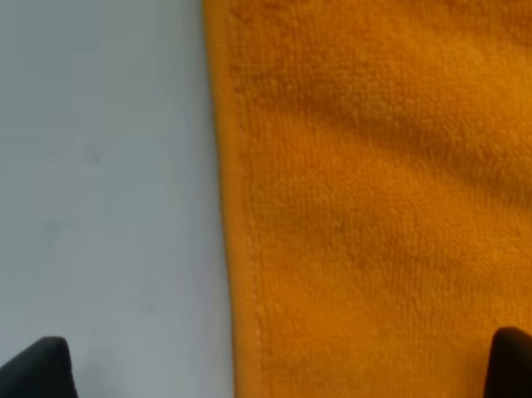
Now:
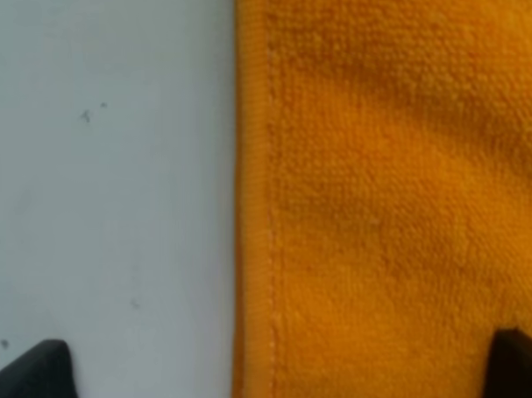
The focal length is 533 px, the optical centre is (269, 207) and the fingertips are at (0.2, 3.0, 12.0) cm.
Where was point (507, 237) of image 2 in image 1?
[451, 228]
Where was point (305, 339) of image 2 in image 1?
[286, 327]
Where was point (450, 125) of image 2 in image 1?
[391, 140]
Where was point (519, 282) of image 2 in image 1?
[469, 266]
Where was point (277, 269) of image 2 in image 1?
[258, 269]
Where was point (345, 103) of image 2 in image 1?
[302, 130]
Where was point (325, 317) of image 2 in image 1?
[302, 307]
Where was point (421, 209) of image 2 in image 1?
[373, 210]
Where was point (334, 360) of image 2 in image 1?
[312, 343]
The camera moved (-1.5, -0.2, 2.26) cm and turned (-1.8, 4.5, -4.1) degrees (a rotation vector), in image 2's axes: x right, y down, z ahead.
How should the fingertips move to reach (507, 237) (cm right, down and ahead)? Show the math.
Same point in image 1: (451, 228)
Lens distortion: small
Corrected for the turn = (451, 228) rotated by (1.8, -4.5, 4.1) degrees = (404, 222)
Shift in x = 404 - 507 = -103 px
Pixels from centre = 404 - 269 = 135 px
Depth = (focal length * move right - pixels from centre * move ahead) / shift = (533 * (-1.5) - 135 * 2.26) / (-103) = (-799.5 - 305.1) / (-103) = -1104.6 / (-103) = 10.7 cm
Right of the camera = (x - centre x) * depth / focal length = (507 - 269) * 10.7 / 533 = 4.8 cm
Down from the camera = (y - centre y) * depth / focal length = (237 - 207) * 10.7 / 533 = 0.6 cm
From the fingertips = (right, down, depth) - fingertips = (4.8, 0.6, 10.7) - (0.2, 3.0, 12.0) = (4.6, -2.4, -1.3) cm
Between the fingers? no
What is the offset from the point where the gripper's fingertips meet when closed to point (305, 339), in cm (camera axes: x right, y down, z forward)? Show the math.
Same point in image 1: (286, 327)
Lens distortion: small
Corrected for the turn = (286, 327) rotated by (1.8, -4.5, 4.1) degrees = (236, 309)
Shift in x = 236 - 305 = -69 px
Pixels from centre = 236 - 269 = -33 px
Depth = (focal length * move right - pixels from centre * move ahead) / shift = (533 * (-1.5) - (-33) * 2.26) / (-69) = (-799.5 - (-74.58)) / (-69) = -724.92 / (-69) = 10.5 cm
Right of the camera = (x - centre x) * depth / focal length = (305 - 269) * 10.5 / 533 = 0.7 cm
Down from the camera = (y - centre y) * depth / focal length = (339 - 207) * 10.5 / 533 = 2.6 cm
From the fingertips = (right, down, depth) - fingertips = (0.7, 2.6, 10.5) - (0.2, 3.0, 12.0) = (0.5, -0.4, -1.5) cm
Between the fingers? yes
